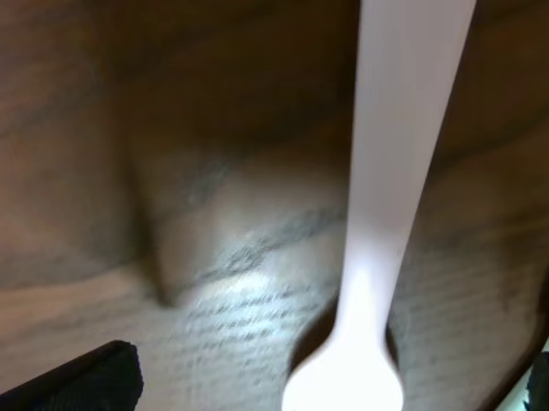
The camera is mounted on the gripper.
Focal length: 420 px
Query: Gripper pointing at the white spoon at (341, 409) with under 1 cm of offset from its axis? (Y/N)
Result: N
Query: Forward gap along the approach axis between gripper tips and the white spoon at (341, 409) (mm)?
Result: The approach-axis offset between the TCP and the white spoon at (341, 409) is 14 mm.
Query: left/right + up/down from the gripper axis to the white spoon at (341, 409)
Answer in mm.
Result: Aligning the claw with the white spoon at (341, 409) in the gripper frame takes 3 mm to the right and 25 mm down.
